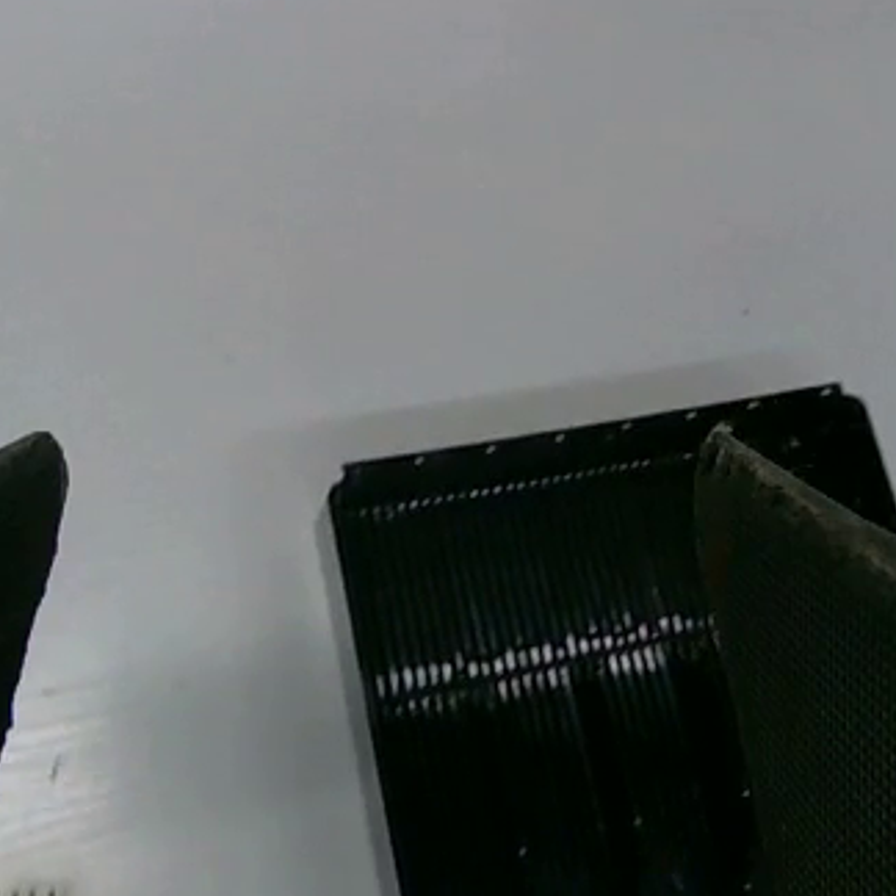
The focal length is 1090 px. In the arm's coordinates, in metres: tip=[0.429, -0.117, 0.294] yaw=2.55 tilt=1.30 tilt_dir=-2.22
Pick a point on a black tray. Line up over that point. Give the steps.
Black tray: pixel (532, 623)
Going straight down, the gripper lands at: (253, 669)
Gap right in the image ≈ 0.096 m
Gap up in the image ≈ 0.015 m
Image right, in the arm's axes = (cos(yaw), sin(yaw)) = (cos(2.55), sin(2.55)) = (-0.830, 0.558)
Image up, in the arm's axes = (-sin(yaw), cos(yaw)) = (-0.558, -0.830)
Move = gap right × image right + gap up × image up = 0.096 × (-0.830, 0.558) + 0.015 × (-0.558, -0.830) = (-0.088, 0.041) m
Target = tip + move = (0.429, -0.117) + (-0.088, 0.041) = (0.341, -0.076) m
Distance to move = √((-0.088)² + 0.041²) = 0.097 m
Already lined up (within 0.02 m)? 0.097 ≥ 0.02, so no
